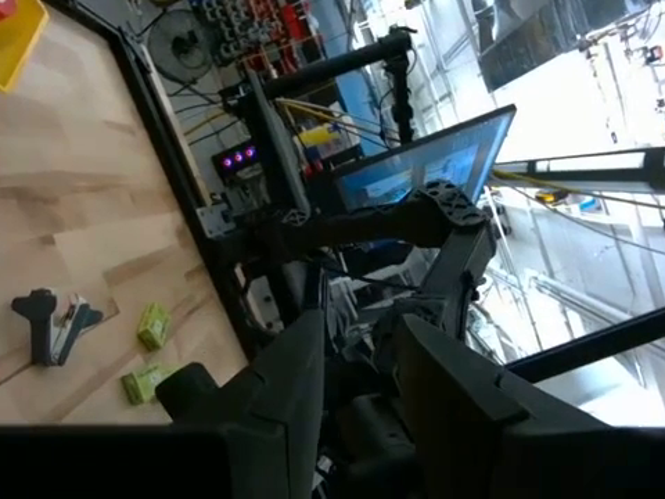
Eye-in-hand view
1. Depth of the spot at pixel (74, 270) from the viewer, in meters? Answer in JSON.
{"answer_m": 0.386}
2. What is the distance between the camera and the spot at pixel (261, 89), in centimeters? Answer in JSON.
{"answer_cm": 111.6}
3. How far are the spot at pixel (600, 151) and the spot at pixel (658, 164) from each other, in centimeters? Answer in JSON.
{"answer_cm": 50.2}
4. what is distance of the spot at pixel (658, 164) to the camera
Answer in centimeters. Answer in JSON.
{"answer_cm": 199.7}
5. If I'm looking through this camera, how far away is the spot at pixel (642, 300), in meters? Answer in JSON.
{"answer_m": 3.728}
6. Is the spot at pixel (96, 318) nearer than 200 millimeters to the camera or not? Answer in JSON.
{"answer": false}
